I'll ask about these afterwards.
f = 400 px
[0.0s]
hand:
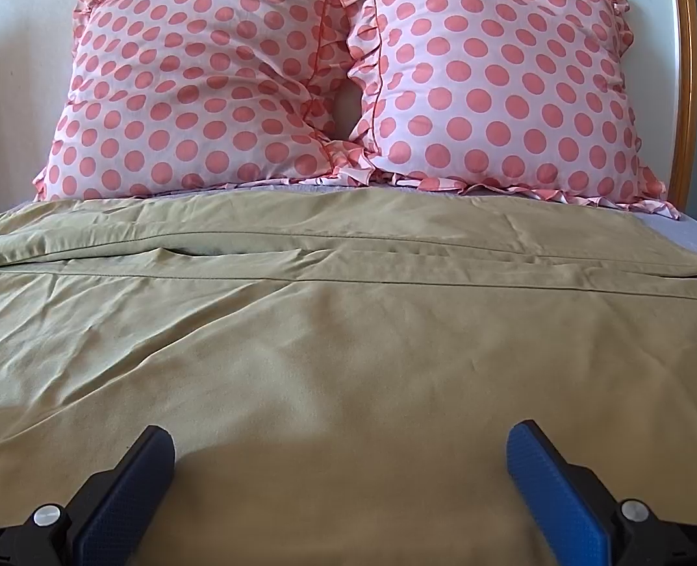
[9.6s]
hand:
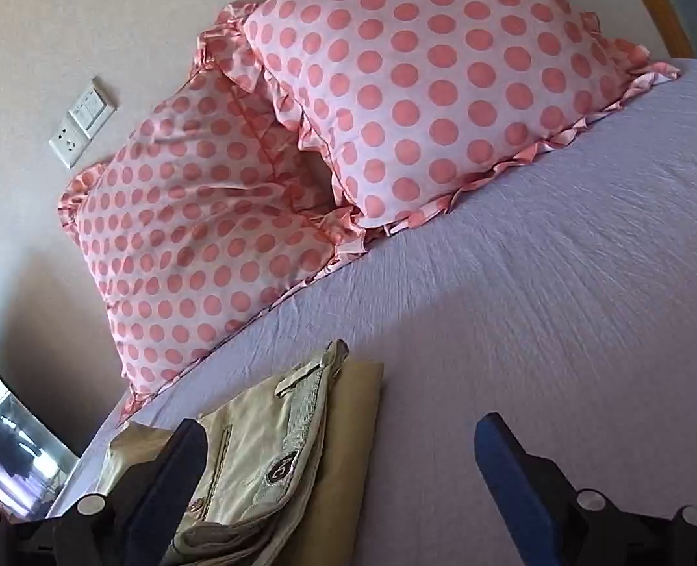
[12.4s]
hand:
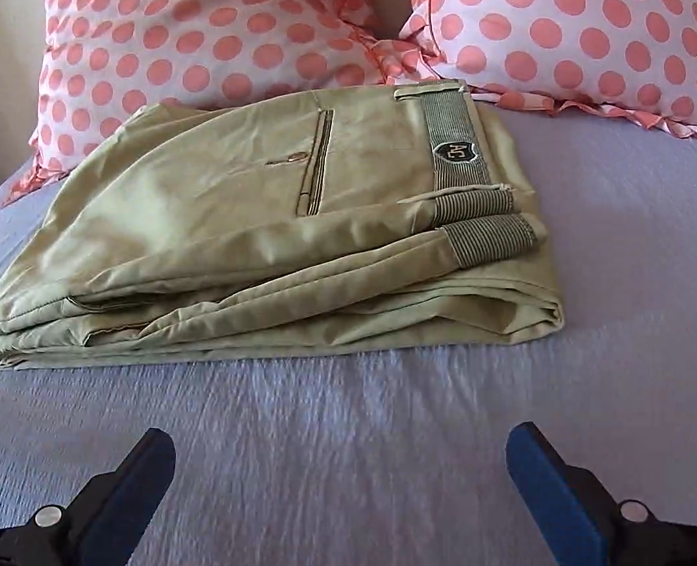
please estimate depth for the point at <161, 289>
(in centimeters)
15.6 cm.
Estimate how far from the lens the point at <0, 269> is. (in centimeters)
25.3 cm.
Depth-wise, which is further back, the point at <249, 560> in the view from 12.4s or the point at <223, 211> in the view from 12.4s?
The point at <223, 211> in the view from 12.4s.
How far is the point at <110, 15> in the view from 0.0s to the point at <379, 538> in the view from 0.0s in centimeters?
69.0 cm.
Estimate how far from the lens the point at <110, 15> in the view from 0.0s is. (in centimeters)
42.4 cm.
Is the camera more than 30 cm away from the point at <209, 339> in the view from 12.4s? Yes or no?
No.
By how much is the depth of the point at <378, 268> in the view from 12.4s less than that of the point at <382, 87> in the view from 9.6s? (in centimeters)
22.3 cm.
